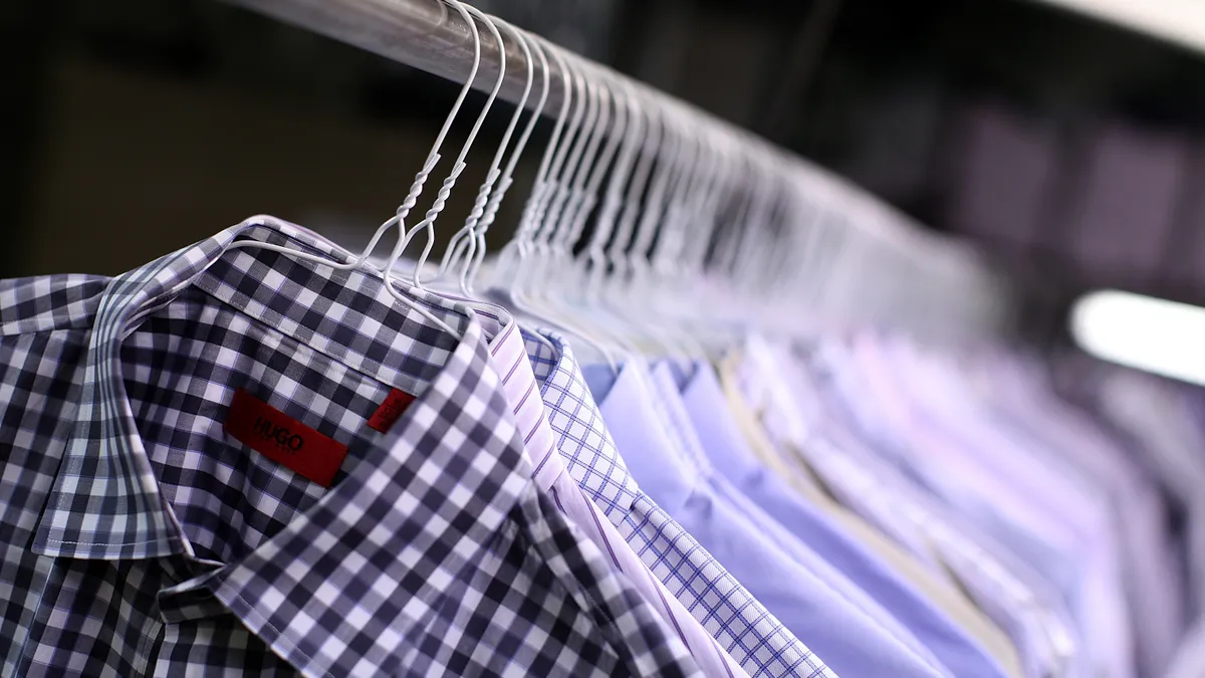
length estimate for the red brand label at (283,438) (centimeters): 6
